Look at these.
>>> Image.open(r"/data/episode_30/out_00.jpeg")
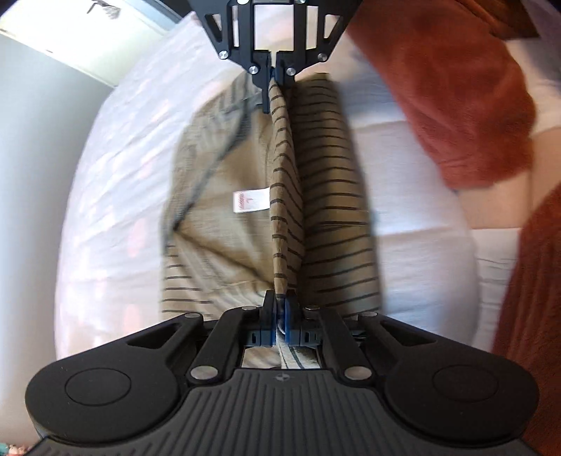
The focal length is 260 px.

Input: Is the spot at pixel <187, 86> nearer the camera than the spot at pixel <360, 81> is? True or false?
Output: false
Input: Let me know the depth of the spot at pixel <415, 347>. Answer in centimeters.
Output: 6.4
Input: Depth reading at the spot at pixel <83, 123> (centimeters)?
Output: 155.3
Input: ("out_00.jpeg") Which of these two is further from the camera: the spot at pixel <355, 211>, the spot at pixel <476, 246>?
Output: spot at pixel <355, 211>
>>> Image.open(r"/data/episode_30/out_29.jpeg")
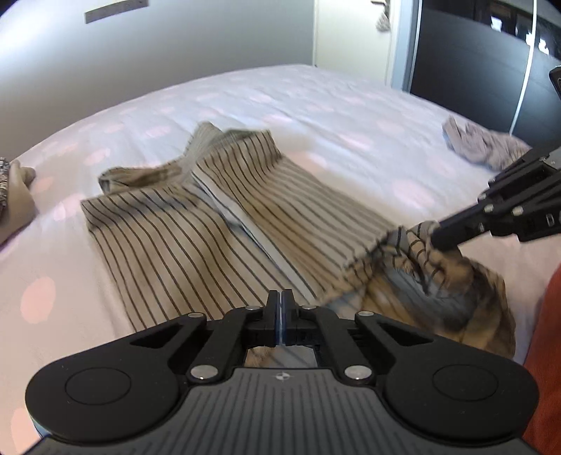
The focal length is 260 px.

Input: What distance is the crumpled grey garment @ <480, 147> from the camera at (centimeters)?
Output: 45.5
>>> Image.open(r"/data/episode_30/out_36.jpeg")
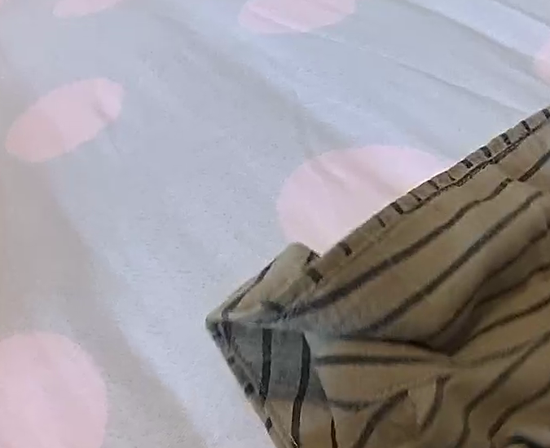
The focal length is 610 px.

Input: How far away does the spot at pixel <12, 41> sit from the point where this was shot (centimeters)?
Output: 43.9
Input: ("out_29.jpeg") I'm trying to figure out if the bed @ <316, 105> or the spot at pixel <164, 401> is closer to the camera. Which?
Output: spot at pixel <164, 401>
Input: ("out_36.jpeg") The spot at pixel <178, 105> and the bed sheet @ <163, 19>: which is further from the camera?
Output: bed sheet @ <163, 19>
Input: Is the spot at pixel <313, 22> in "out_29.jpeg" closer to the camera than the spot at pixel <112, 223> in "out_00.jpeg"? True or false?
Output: false
